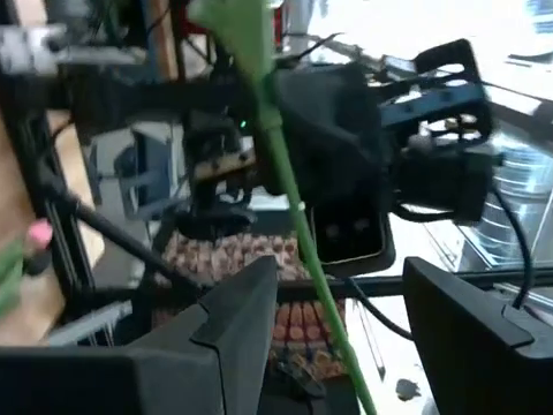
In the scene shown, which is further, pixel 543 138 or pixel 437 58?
pixel 543 138

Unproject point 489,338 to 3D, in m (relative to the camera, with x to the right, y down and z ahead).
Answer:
(0.037, 0.023, 0.061)

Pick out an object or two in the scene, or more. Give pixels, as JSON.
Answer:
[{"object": "stem", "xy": [290, 196]}]

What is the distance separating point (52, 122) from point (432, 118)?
1.977 ft

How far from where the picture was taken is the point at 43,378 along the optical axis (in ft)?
0.118

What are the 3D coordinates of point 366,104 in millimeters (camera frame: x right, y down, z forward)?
(47, -53, 188)

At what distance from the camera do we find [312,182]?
0.207 meters

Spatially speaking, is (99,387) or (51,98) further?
(51,98)

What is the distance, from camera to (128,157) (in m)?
2.010

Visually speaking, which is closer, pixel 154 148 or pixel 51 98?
pixel 51 98

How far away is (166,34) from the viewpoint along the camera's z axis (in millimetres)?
1440

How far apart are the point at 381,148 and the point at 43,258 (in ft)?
1.975

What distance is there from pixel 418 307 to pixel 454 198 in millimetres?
149

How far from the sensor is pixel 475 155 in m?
0.202

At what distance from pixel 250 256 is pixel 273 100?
3.512m

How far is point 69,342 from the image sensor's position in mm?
639

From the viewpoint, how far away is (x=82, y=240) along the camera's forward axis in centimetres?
71.2

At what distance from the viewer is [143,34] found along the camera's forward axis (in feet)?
4.705
